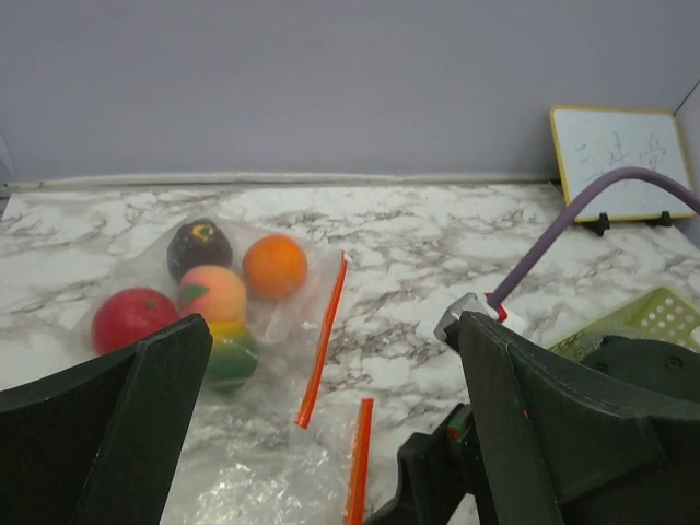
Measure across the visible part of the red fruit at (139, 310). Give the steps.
Physical size ≈ 7.7 cm
Edges: (92, 334), (166, 297)
Size in pixels = √((166 − 92)² + (334 − 297)²) = 83 px
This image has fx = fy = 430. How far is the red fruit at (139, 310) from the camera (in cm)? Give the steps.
Distance from the camera = focal length × physical size / size in pixels = 430 × 7.7 / 83 = 39.9 cm
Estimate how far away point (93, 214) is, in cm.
58.4
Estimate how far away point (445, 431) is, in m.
0.24
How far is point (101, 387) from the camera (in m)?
0.09
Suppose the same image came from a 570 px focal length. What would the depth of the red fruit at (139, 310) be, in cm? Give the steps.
Distance from the camera = focal length × physical size / size in pixels = 570 × 7.7 / 83 = 52.9 cm
